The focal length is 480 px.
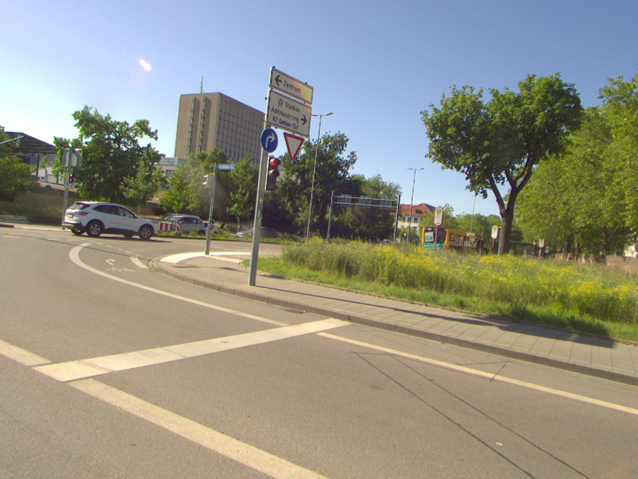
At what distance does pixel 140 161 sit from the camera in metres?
52.6

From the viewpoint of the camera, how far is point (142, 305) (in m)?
8.49

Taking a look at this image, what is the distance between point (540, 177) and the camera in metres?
49.5

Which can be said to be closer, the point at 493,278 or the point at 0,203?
the point at 493,278

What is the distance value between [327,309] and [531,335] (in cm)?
404

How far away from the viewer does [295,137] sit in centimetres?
1260

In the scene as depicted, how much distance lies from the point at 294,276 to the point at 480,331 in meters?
6.21

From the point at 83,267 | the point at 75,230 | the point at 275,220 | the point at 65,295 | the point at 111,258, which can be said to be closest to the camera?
the point at 65,295

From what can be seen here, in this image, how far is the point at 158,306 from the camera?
8517 millimetres

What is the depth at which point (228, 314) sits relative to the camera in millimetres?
8727

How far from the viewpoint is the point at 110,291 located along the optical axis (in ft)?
31.7

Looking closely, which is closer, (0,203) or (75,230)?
(75,230)

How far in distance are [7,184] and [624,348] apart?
156 ft

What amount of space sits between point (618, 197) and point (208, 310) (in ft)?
121

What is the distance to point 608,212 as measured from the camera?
38582mm

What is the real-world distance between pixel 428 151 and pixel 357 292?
1580 cm

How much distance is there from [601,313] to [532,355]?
4.82 metres

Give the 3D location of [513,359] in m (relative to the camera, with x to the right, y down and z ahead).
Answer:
(3.21, 1.91, 8.08)

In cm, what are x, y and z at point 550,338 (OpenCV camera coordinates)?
(454, 187, 962)

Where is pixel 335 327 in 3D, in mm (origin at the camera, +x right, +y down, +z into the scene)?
(287, 1537, 8800)

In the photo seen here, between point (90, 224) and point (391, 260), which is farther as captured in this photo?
point (90, 224)

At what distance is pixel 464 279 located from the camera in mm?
13436

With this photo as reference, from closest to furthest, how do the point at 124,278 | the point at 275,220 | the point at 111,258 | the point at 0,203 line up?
the point at 124,278, the point at 111,258, the point at 0,203, the point at 275,220
